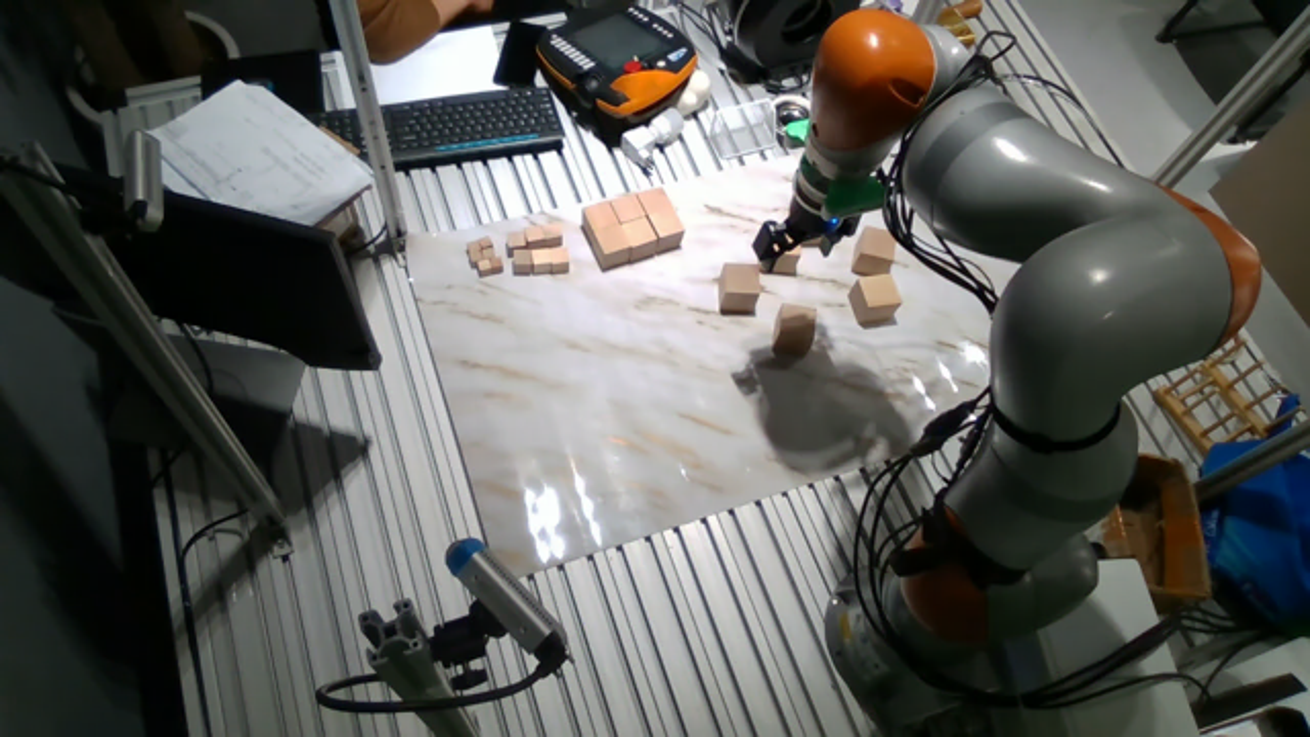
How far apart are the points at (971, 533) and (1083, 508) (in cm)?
11.1
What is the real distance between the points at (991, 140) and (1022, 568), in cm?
40.8
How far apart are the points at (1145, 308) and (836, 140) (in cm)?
44.2
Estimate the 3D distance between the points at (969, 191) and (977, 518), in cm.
31.8
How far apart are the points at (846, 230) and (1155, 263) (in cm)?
62.2
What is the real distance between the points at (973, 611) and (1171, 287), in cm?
39.6
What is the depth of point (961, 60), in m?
0.99
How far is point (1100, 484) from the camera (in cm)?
82.5
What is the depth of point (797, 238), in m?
1.26
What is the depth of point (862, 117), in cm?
99.1
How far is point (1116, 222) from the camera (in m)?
0.76
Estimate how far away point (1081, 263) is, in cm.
71.3
